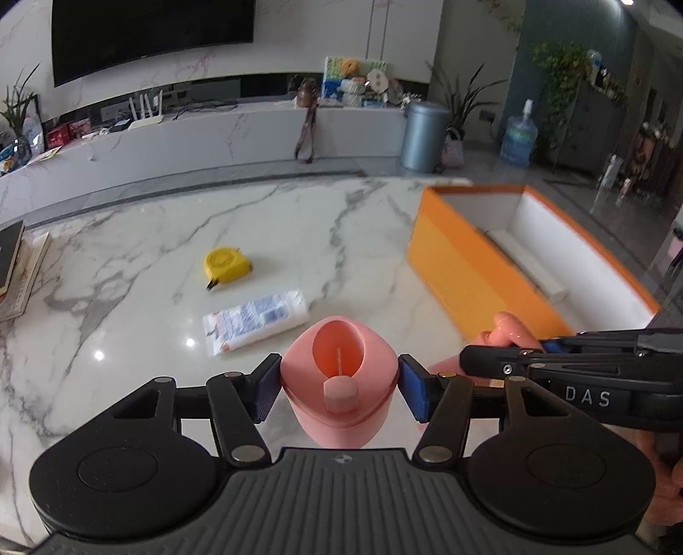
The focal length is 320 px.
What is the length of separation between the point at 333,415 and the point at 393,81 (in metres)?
2.174

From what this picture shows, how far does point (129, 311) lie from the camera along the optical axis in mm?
336

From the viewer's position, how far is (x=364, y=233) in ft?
1.626

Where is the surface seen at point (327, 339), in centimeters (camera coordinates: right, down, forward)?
(-0.7, 2.5, 14.5)

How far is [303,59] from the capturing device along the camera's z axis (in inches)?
60.40

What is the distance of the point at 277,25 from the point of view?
133.2cm

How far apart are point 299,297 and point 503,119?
8.840ft

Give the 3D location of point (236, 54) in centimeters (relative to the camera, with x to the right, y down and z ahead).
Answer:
(-60.4, -131.5, 139.2)

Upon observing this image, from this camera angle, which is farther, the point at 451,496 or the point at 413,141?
the point at 413,141

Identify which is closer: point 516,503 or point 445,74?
point 516,503

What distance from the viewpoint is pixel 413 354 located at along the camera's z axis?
33.6 cm

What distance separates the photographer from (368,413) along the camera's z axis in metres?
0.119

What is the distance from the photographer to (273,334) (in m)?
0.332

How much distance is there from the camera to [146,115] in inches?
54.30

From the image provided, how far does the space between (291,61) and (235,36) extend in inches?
15.22

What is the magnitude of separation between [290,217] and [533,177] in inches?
93.80

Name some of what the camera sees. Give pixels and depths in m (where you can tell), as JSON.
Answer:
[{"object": "marble table", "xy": [149, 239], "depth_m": 0.442}, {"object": "white tube", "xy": [256, 319], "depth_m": 0.324}, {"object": "pink cup", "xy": [339, 375]}, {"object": "yellow tape measure", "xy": [226, 264], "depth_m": 0.384}]

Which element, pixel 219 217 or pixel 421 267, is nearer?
pixel 421 267
